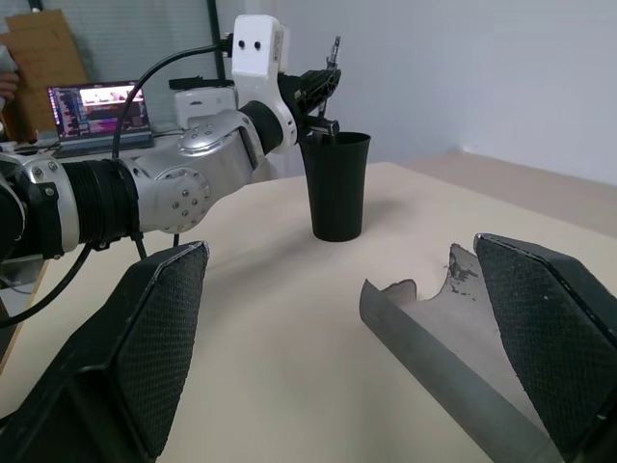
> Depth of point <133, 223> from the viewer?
Approximately 0.267 metres
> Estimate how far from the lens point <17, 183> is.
Approximately 0.218 metres
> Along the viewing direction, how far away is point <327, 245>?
Approximately 0.441 metres
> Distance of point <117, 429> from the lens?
Approximately 0.060 metres
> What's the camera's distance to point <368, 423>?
Approximately 0.221 metres
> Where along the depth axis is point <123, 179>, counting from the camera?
Approximately 0.262 metres
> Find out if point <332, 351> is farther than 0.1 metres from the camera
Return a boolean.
True
